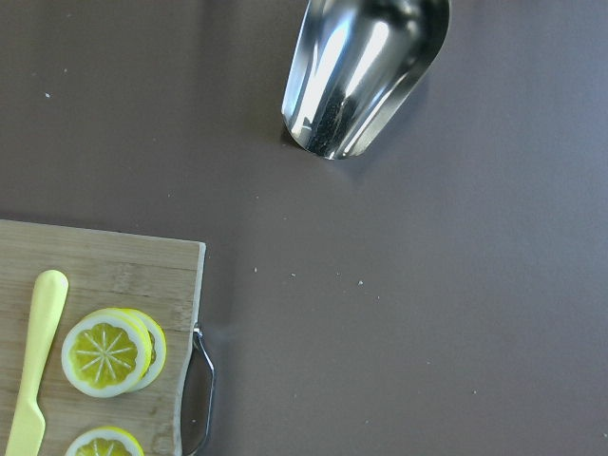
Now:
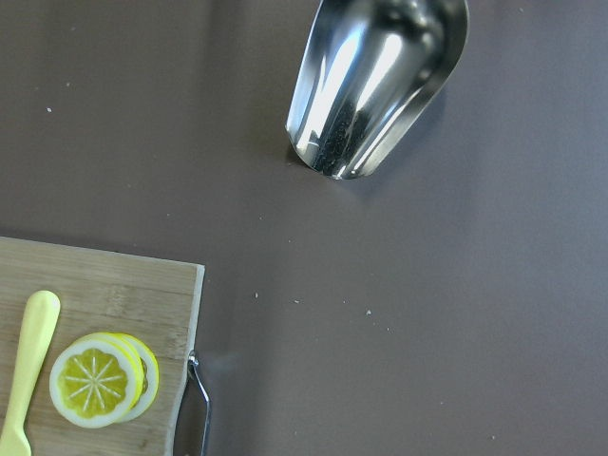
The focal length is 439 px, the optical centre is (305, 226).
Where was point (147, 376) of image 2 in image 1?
[155, 348]
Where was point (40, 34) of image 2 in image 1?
[35, 20]
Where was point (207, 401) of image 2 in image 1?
[212, 369]
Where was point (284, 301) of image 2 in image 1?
[282, 275]
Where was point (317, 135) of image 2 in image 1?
[309, 119]
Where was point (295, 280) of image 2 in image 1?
[292, 255]
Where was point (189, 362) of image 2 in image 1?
[194, 333]
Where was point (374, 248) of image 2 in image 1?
[365, 223]
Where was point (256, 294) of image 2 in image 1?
[255, 269]
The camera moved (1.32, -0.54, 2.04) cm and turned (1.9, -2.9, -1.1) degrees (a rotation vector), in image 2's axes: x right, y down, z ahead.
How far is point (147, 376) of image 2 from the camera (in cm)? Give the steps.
Same point in image 1: (155, 348)
Lens distortion: small
Without the rotation = (155, 348) rotated by (-1.9, 2.9, 1.1) degrees = (176, 359)
Parallax in x = 176 - 147 = 29 px
Pixels from centre = 176 - 305 = -129 px
Depth = (focal length * move right - pixels from centre * move ahead) / parallax = (439 * 1.32 - (-129) * 2.04) / 29 = (579.48 - (-263.16)) / 29 = 842.64 / 29 = 29.1 cm
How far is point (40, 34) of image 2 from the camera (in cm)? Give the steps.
Same point in image 1: (35, 20)
Lens distortion: small
Without the rotation = (35, 20) rotated by (-1.9, 2.9, 1.1) degrees = (72, 38)
Parallax in x = 72 - 40 = 32 px
Pixels from centre = 72 - 305 = -233 px
Depth = (focal length * move right - pixels from centre * move ahead) / parallax = (439 * 1.32 - (-233) * 2.04) / 32 = (579.48 - (-475.32)) / 32 = 1054.8 / 32 = 33.0 cm
